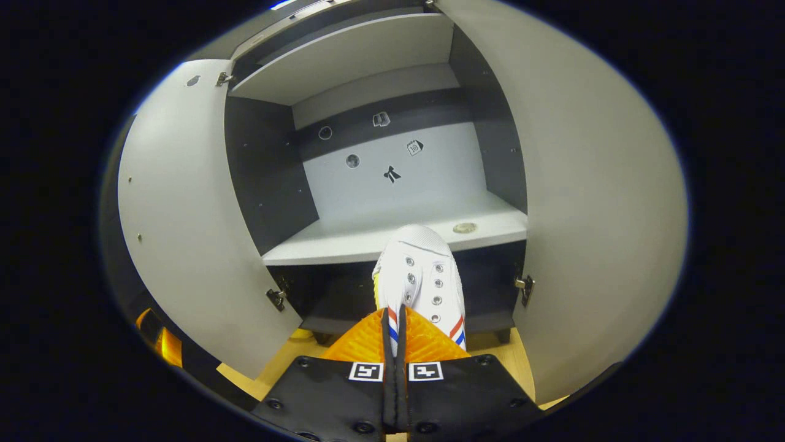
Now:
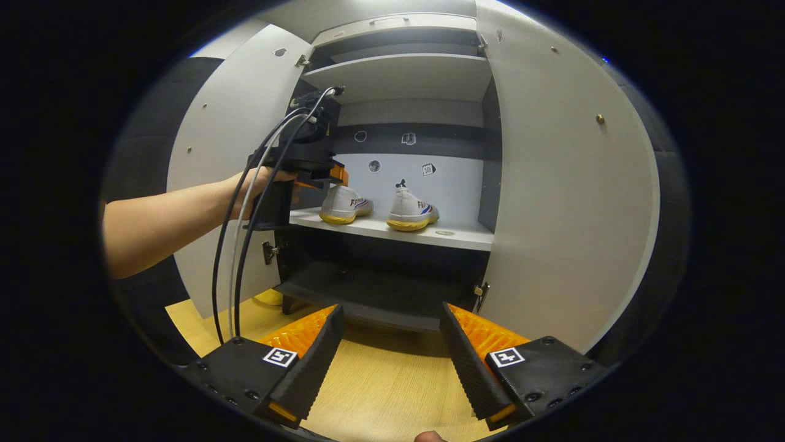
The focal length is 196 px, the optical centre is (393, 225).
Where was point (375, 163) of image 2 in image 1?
[352, 157]
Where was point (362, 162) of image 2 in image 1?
[338, 161]
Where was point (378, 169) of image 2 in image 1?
[358, 163]
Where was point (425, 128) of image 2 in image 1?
[394, 103]
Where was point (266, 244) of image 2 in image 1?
[270, 292]
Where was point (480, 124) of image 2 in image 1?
[455, 84]
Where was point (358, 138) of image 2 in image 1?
[323, 136]
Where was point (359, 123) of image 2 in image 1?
[318, 120]
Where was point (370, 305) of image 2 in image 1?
hidden
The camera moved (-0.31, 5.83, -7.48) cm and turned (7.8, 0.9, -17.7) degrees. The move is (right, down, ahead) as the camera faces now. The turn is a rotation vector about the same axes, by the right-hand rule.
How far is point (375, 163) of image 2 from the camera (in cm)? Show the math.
In image 1: (352, 157)
Lens distortion: too large to triangulate
Estimated depth ≈ 58.3 cm
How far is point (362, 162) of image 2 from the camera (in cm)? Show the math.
In image 1: (338, 161)
Lens distortion: too large to triangulate
Estimated depth ≈ 59.1 cm
